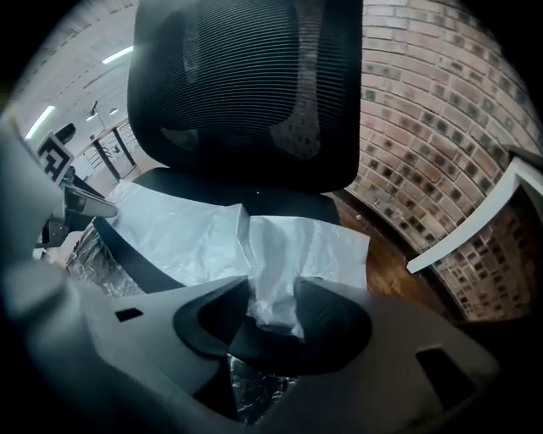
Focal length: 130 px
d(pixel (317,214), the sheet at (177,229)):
192 millimetres.
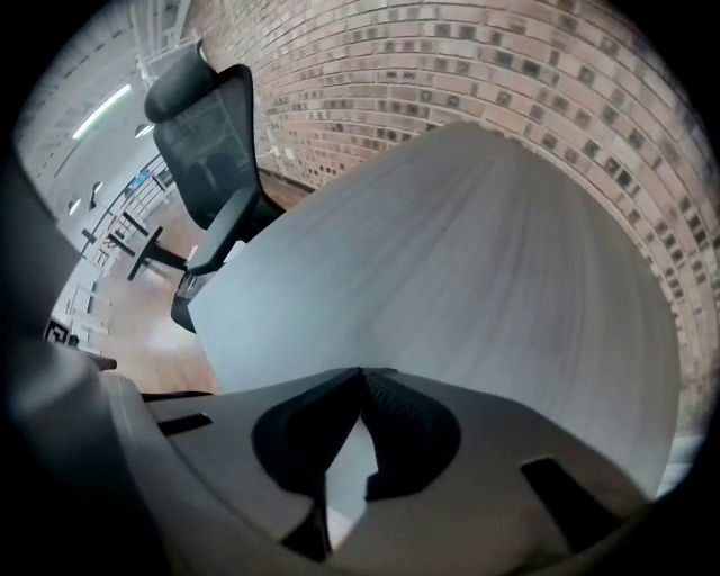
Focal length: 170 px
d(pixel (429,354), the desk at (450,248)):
87 millimetres.
